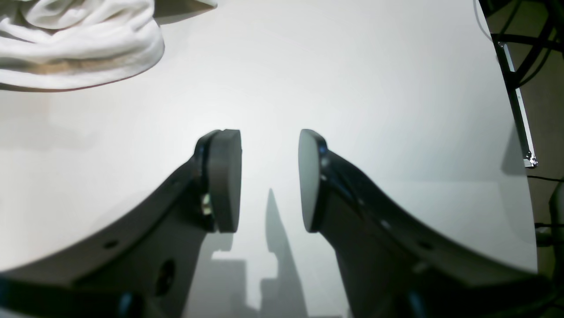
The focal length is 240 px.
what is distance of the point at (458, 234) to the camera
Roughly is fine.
approximately 24 centimeters
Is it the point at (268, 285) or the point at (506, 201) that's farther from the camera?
the point at (506, 201)
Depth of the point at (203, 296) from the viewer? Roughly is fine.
approximately 17 centimeters
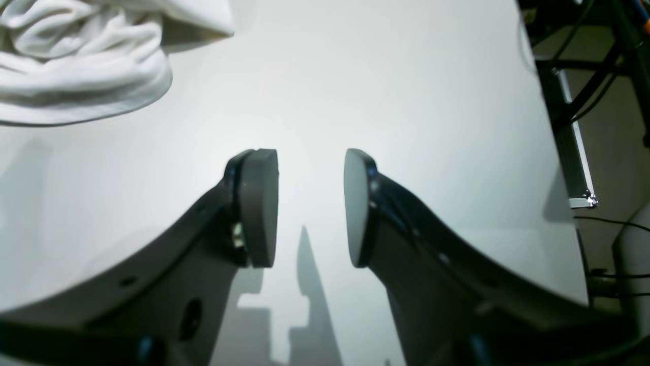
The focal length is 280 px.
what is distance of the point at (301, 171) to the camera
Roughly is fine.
approximately 21 centimeters
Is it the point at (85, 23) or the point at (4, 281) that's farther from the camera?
the point at (85, 23)
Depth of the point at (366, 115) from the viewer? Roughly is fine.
approximately 24 centimeters
